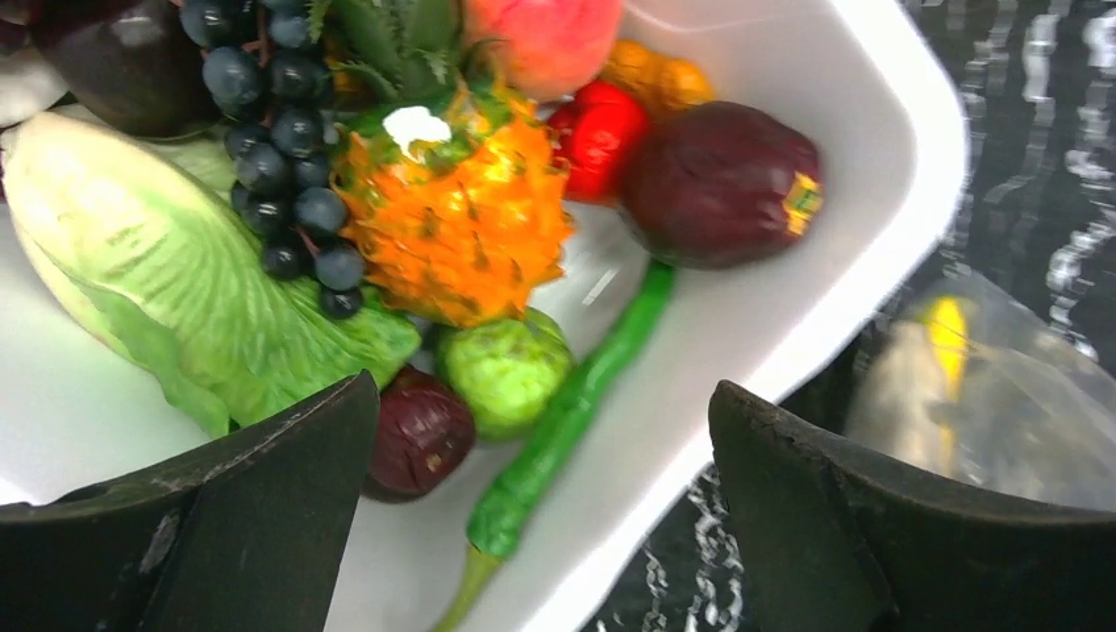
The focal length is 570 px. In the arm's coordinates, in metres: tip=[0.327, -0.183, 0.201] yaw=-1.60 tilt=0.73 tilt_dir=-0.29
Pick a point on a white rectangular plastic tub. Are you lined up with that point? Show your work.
White rectangular plastic tub: at (827, 62)
Where the gripper would land if lowered vertically: (493, 324)
Offset right in the picture ≈ 0.119 m
Offset up in the picture ≈ 0.103 m
Picture right, in the arm's axes = (cos(yaw), sin(yaw)) = (cos(-1.60), sin(-1.60)) = (-0.029, -1.000)
Picture up, in the arm's axes = (-sin(yaw), cos(yaw)) = (1.000, -0.029)
Move = offset right * picture right + offset up * picture up = 0.119 * (-0.029, -1.000) + 0.103 * (1.000, -0.029) = (0.100, -0.122) m
Target = tip + move = (0.327, -0.183) + (0.100, -0.122) = (0.427, -0.305) m
Distance to move = sqrt(0.100^2 + (-0.122)^2) = 0.158 m
Lined up (within 0.02 m)? 0.158 >= 0.02, so no
